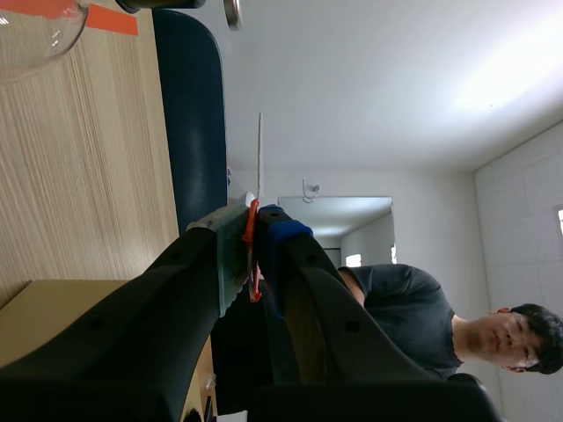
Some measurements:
- What is the distance between the camera and the spot at (324, 219)? [m]
- 3.4 metres
- Tell me how far it is between the person seen at (413, 321) and the spot at (459, 209). [m]
- 2.3 metres
- I need the depth offset of the spot at (471, 229) relative to the spot at (214, 291), please. [m]
- 2.8 metres
